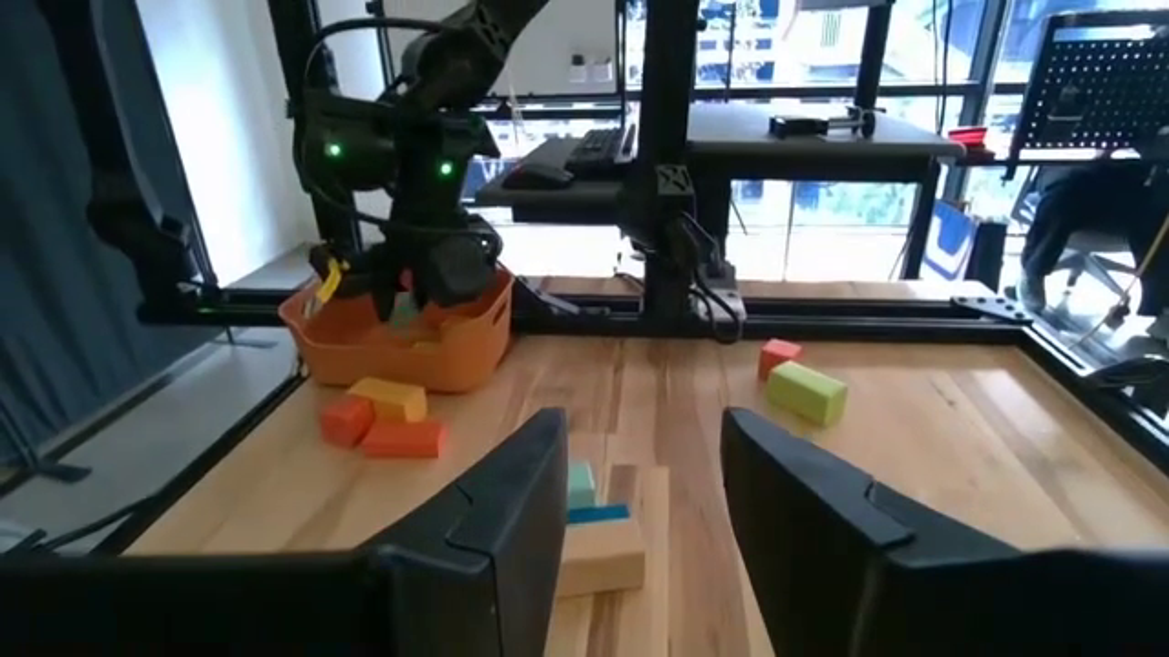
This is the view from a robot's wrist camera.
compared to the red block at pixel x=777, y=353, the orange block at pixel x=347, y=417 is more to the left in this shot.
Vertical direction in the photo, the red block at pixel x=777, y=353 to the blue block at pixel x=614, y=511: down.
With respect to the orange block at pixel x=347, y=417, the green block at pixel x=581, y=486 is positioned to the right in the frame.
